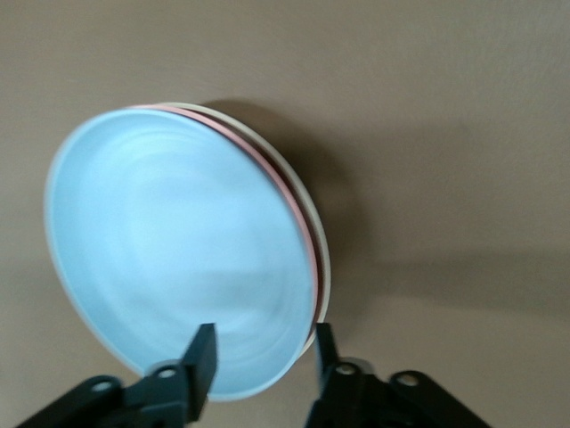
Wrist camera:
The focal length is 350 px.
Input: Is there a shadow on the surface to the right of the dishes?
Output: Yes, a dark shadow falls on the surface to their right.
Input: What's the difference between how far the point at x=33, y=174 is and how far the beige plate near x=307, y=199 is from the camera? (in millimetres) Roughly is fine.
Output: 121 millimetres
Input: How much farther from the viewer is the point at x=211, y=409 than the point at x=150, y=153? (in millimetres) Roughly is fine.
Output: 86 millimetres
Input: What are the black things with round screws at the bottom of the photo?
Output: They are the jaws of a gripper.
Input: the depth at the pink plate near x=287, y=192? (in millimetres) Roughly is fine.
Output: 186 millimetres
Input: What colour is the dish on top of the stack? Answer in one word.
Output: Blue
